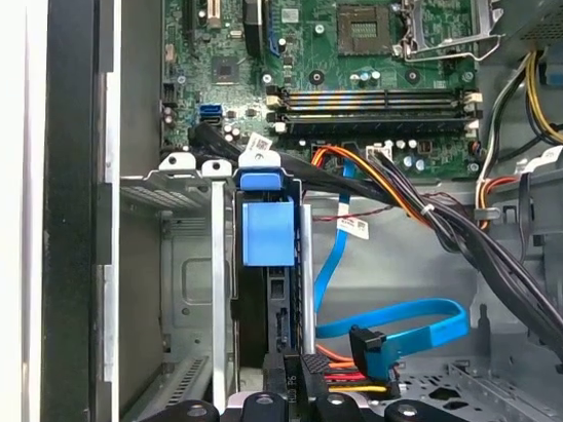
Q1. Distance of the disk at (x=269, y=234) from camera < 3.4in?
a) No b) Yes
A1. a

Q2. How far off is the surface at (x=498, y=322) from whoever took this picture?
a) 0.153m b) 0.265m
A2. b

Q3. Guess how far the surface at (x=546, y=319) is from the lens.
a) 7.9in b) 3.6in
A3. a

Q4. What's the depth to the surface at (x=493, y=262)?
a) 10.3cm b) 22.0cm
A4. b

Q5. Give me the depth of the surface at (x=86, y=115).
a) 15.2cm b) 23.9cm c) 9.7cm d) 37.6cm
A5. a

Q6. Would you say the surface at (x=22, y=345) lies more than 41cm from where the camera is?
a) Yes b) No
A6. b

